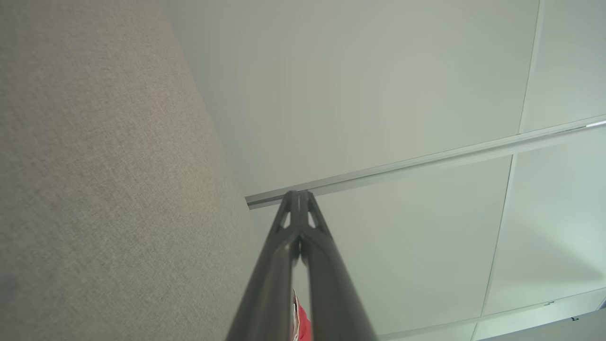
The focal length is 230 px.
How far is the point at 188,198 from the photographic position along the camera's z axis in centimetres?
26.2

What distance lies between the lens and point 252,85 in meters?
0.66

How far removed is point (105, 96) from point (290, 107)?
528 millimetres

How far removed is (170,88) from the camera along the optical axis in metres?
0.28

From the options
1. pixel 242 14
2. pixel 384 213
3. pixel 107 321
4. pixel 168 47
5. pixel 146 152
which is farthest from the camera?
pixel 384 213

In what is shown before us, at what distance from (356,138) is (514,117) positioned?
47.4 cm

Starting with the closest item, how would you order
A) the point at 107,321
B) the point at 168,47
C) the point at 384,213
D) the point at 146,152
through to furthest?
the point at 107,321, the point at 146,152, the point at 168,47, the point at 384,213

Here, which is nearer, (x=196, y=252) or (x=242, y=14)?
(x=196, y=252)

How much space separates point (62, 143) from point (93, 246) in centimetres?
7.1

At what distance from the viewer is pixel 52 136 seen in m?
0.14

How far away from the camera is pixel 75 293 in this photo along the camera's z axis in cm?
13.6

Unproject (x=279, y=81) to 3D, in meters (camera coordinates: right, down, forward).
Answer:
(-0.067, -0.238, 0.659)

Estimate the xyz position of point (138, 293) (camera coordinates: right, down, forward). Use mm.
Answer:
(-128, 100, 178)

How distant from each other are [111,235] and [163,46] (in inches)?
9.17

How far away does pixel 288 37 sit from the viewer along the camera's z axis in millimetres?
619

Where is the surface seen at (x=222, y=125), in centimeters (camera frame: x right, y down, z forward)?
(-24.8, -12.2, 71.9)

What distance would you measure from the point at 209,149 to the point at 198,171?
5.4 cm

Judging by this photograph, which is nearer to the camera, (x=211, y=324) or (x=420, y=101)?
(x=211, y=324)

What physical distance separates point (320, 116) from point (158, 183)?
53.9 cm

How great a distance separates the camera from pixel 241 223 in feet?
1.29

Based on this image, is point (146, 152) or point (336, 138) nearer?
point (146, 152)

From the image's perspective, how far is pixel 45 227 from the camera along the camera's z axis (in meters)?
0.13

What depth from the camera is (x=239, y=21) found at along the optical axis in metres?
0.59
